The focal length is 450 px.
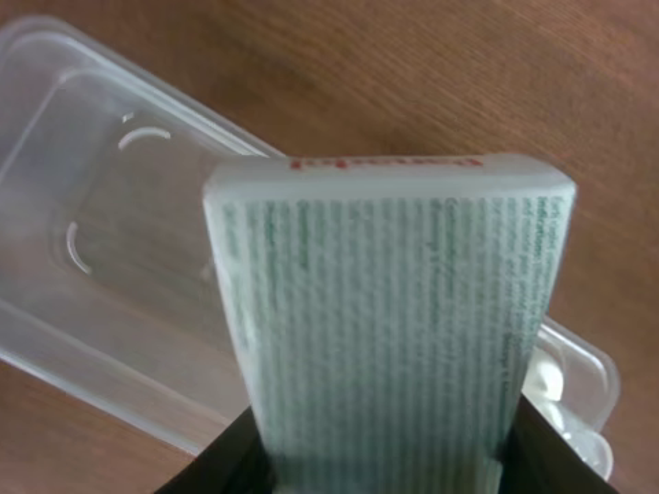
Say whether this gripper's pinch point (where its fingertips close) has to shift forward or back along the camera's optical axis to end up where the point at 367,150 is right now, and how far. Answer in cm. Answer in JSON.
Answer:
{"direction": "forward", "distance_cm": 20.3}

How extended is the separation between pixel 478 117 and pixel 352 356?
27.4 centimetres

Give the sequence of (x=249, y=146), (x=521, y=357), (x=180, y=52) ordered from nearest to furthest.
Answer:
(x=521, y=357)
(x=249, y=146)
(x=180, y=52)

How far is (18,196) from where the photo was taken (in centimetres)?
27.9

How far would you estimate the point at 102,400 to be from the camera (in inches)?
7.98

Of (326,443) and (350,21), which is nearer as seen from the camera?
(326,443)

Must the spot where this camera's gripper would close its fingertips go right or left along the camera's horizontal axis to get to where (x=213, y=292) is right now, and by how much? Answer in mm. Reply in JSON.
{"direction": "left", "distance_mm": 83}

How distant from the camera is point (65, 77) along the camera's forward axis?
0.715 ft

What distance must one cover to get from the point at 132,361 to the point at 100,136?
0.14 metres

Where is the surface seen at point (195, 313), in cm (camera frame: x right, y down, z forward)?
(-8.6, 4.3, 29.9)

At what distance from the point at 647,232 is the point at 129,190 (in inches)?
14.23

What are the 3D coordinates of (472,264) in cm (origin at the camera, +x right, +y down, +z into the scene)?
(2.0, 0.2, 5.9)

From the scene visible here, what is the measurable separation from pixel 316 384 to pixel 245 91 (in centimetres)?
26.0

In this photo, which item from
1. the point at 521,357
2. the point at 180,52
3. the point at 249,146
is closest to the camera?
the point at 521,357

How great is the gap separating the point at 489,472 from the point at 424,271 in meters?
0.04

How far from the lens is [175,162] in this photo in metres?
0.29

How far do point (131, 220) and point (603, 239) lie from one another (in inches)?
12.79

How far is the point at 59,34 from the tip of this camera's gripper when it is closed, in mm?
197

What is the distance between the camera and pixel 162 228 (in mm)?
295

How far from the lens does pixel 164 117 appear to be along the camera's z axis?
11.47 inches

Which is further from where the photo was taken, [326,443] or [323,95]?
[323,95]

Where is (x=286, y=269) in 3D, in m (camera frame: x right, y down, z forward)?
(-0.006, 0.003, 0.062)

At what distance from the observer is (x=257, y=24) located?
291 millimetres

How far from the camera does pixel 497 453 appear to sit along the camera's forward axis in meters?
0.07

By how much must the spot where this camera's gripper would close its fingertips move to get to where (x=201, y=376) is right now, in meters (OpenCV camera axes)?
(-0.092, 0.051, 0.207)

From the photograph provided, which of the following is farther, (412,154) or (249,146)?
(412,154)

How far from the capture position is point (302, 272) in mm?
62
